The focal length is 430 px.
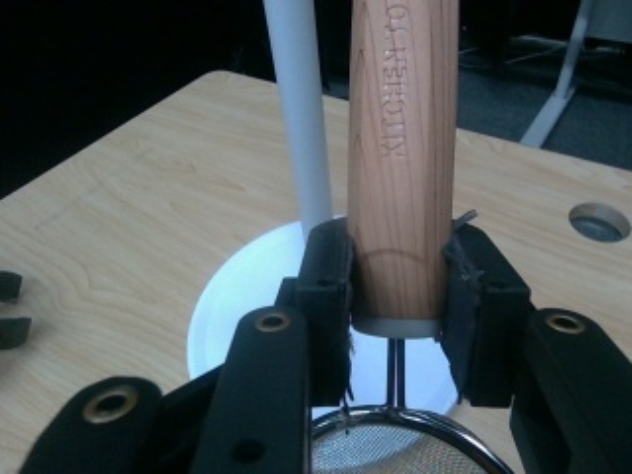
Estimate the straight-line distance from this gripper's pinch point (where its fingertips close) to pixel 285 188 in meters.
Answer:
0.337

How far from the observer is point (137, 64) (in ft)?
4.735

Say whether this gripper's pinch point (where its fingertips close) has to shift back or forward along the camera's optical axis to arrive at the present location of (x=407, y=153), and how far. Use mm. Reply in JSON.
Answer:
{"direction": "back", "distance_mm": 22}

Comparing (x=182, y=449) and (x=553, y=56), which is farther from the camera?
(x=553, y=56)

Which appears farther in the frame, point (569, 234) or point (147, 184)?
point (147, 184)

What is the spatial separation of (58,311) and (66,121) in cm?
119.3

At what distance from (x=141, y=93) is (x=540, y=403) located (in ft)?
5.392

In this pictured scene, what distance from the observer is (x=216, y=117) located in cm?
55.8

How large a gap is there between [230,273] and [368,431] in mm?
278

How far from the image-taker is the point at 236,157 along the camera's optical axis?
0.490m

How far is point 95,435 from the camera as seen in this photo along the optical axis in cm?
5.3

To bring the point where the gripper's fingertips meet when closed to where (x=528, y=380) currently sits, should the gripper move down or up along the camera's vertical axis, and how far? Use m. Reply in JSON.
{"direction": "down", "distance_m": 0.018}

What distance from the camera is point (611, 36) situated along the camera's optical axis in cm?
123.8

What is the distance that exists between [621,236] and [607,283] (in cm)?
7.6

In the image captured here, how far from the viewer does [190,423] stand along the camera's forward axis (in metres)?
0.067

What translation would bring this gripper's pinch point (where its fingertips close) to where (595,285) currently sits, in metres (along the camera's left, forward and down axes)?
(-0.196, 0.200, 0.031)

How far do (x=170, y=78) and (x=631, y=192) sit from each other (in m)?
1.526

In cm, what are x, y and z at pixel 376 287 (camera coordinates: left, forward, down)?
(-1.3, 9.4, 1.1)

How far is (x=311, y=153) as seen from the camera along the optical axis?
0.220 m

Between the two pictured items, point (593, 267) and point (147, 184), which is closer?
point (593, 267)

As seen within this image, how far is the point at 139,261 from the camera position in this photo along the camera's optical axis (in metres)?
0.397

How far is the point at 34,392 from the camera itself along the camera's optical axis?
0.320 m

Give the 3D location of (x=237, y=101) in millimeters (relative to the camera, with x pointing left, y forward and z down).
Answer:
(102, 578, -180)

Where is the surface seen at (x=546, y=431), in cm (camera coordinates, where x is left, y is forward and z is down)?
(-3.6, 6.5, 3.1)

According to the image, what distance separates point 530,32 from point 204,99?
1.735 metres

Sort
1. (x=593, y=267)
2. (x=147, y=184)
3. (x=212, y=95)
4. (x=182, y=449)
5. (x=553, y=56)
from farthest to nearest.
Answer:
(x=553, y=56)
(x=212, y=95)
(x=147, y=184)
(x=593, y=267)
(x=182, y=449)

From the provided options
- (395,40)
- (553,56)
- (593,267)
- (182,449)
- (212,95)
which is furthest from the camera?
(553,56)
